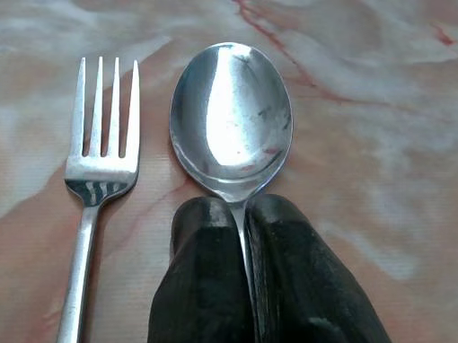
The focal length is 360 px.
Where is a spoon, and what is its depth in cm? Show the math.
Pixel: (230, 116)
Opposite edges: (174, 150), (274, 176)
Apparent size = √((274 − 174)² + (176 − 150)²) = 103 px
Actual size ≈ 3.5 cm
Distance = focal length × actual size / apparent size = 360 × 3.5 / 103 = 12.2 cm
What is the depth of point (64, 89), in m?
0.15
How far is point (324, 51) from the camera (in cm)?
18.0
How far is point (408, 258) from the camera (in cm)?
11.2
